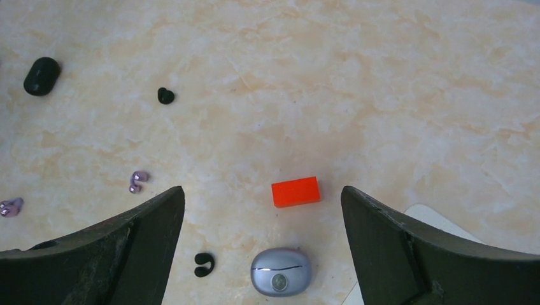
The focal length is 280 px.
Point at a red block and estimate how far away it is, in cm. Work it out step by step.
Pixel: (295, 191)
Edges: (272, 196), (318, 188)
Span in pixels = sqrt((318 - 272)**2 + (196 - 188)**2) = 47 px
Actual span ~ 5.0 cm
Depth = focal length * actual span / span in pixels = 280 * 5.0 / 47 = 29.8 cm
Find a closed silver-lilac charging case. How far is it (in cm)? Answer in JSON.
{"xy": [281, 272], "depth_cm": 27.5}
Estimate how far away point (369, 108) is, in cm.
33.6
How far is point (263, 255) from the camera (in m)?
0.286
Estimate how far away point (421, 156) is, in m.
0.309
